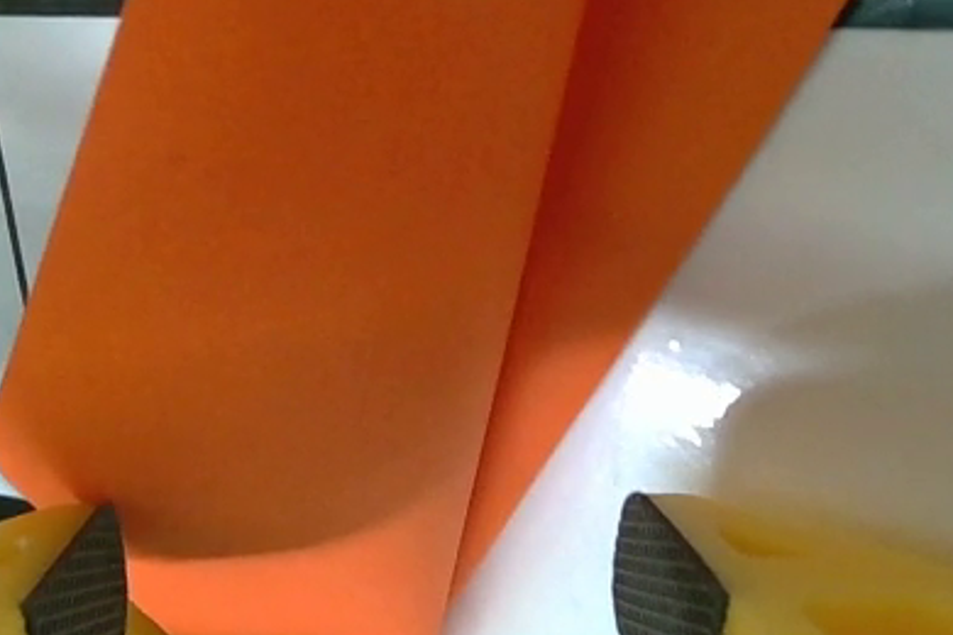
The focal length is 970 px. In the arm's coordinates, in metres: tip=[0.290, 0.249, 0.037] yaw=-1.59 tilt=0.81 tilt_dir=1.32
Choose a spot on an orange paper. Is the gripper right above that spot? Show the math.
Orange paper: pixel (277, 316)
Going straight down, the gripper lands at: (413, 521)
Offset right in the picture ≈ -0.005 m
Offset up in the picture ≈ 0.025 m
Picture right, in the arm's axes = (cos(yaw), sin(yaw)) = (cos(-1.59), sin(-1.59)) = (-0.019, -1.000)
Picture up, in the arm's axes = (-sin(yaw), cos(yaw)) = (1.000, -0.019)
Move = offset right · picture right + offset up · picture up = -0.005 · (-0.019, -1.000) + 0.025 · (1.000, -0.019) = (0.025, 0.005) m
Goal = tip + move = (0.290, 0.249) + (0.025, 0.005) = (0.315, 0.254) m
Length of the move = √(0.025² + 0.005²) = 0.025 m
Lined up (within 0.02 m)? 0.025 ≥ 0.02, so no
